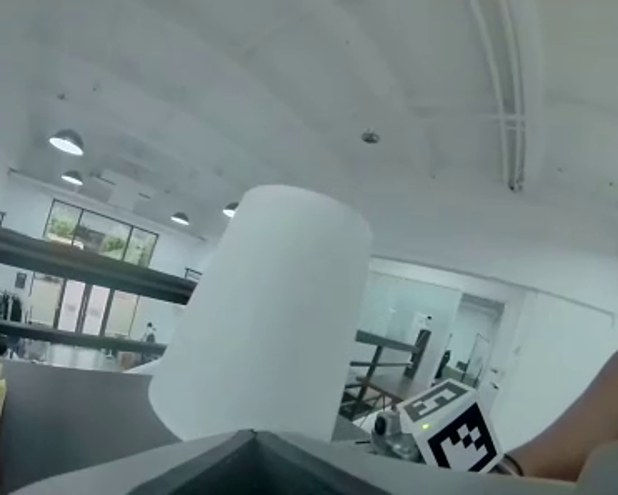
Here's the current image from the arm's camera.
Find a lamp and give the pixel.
(269, 320)
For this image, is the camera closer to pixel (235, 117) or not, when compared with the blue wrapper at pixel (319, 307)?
No blue wrapper in view
